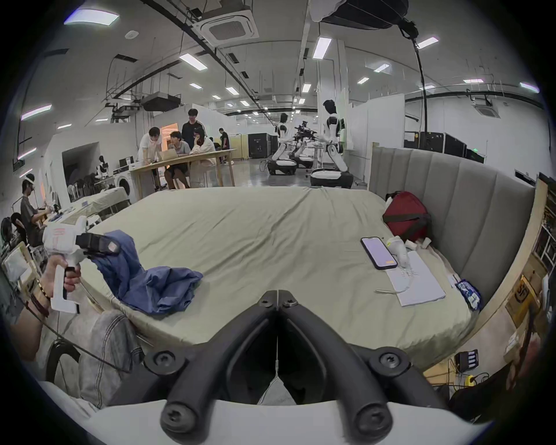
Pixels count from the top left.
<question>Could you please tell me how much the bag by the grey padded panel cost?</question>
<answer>I'm sorry, but the photo can't tell me what the bag cost.</answer>
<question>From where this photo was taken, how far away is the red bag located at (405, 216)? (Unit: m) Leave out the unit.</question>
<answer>0.515</answer>
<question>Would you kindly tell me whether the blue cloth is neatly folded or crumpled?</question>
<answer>The blue cloth is crumpled.</answer>
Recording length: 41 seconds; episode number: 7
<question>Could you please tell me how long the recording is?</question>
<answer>The recording is 41 seconds long.</answer>
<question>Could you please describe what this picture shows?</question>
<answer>The picture shows a large, pale green, fabric-covered surface with a few items on it in a big indoor workspace, with people and robots in the background and dark gripper parts in the foreground.</answer>
